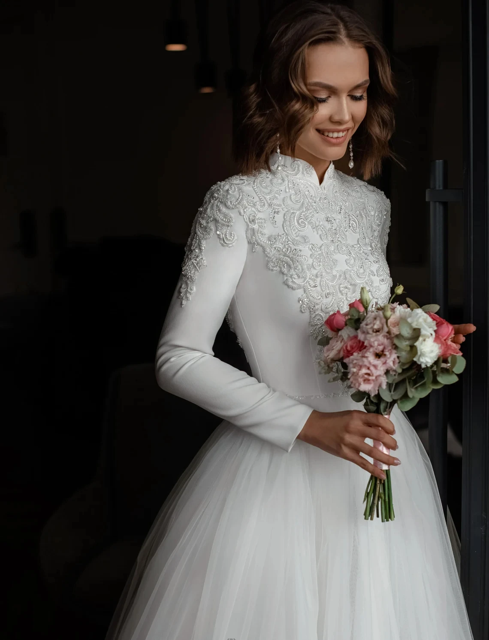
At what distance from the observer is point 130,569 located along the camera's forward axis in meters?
2.11

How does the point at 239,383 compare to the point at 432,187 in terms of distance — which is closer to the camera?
the point at 239,383

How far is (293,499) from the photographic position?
4.66 ft

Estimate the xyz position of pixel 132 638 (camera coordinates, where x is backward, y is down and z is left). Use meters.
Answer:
(-1.44, 0.65, 0.23)

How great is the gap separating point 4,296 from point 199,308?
961mm

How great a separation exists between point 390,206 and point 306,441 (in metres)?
0.71

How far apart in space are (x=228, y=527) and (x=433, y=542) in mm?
430

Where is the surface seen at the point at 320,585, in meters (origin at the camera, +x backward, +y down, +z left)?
(-1.36, 0.51, -0.15)

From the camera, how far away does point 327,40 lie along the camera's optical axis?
148 cm

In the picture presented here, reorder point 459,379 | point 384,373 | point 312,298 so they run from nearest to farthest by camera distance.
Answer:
1. point 384,373
2. point 312,298
3. point 459,379

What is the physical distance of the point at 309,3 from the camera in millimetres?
1512

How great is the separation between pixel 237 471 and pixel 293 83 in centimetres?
82

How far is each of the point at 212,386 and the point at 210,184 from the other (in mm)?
959

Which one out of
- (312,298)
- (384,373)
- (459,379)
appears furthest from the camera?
(459,379)

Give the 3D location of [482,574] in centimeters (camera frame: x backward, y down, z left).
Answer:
(-161, 58, -54)

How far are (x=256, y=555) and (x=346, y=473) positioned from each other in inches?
9.8

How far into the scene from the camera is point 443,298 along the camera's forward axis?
5.50ft

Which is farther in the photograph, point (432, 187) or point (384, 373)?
point (432, 187)

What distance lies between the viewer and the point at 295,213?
152cm

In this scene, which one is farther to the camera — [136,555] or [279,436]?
[136,555]

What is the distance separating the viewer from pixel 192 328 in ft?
4.81

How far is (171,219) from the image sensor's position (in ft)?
7.16

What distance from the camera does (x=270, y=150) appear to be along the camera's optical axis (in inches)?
62.0
